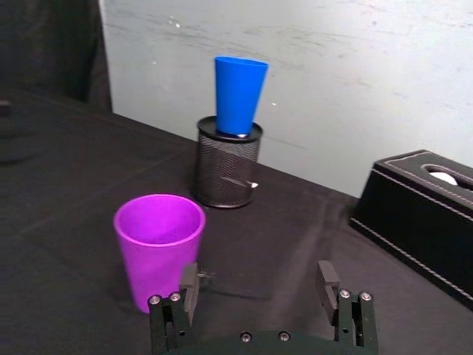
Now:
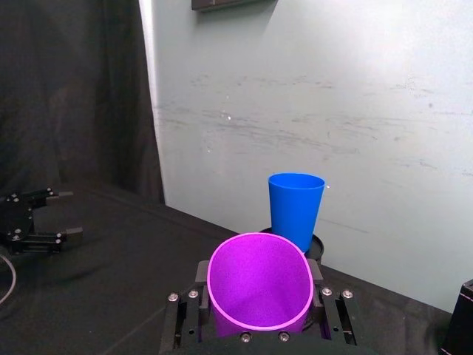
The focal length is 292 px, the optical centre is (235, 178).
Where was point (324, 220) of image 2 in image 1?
[269, 137]
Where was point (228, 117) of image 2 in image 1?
[177, 25]
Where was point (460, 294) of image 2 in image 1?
[373, 171]
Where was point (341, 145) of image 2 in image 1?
[289, 61]
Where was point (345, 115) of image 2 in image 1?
[296, 28]
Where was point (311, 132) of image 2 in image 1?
[261, 45]
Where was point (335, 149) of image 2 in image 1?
[283, 65]
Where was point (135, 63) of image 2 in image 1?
out of view
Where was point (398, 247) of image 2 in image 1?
[330, 161]
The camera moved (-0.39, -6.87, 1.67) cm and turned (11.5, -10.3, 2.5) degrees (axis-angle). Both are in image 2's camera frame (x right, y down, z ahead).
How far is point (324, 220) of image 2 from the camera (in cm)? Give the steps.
Match in image 1: (269, 137)
Lens distortion: small
Without the rotation = (269, 137) rotated by (-11.5, 10.3, -2.5) degrees = (323, 193)
Shift in y = 193 - 220 = -27 px
Pixels from centre = 193 - 178 = 15 px
Depth = (focal length · move down - pixels from centre · move ahead) / shift = (292 · (-6.87) - 15 · 1.67) / (-27) = (-2006.04 - 25.05) / (-27) = -2031.09 / (-27) = 75.2 cm
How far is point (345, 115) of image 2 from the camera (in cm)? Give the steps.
Match in image 1: (296, 28)
Lens distortion: small
Without the rotation = (296, 28) rotated by (-11.5, 10.3, -2.5) degrees = (341, 87)
Shift in y = 87 - 115 = -28 px
Pixels from centre = 87 - 178 = -91 px
Depth = (focal length · move down - pixels from centre · move ahead) / shift = (292 · (-6.87) - (-91) · 1.67) / (-28) = (-2006.04 - (-151.97)) / (-28) = -1854.07 / (-28) = 66.2 cm
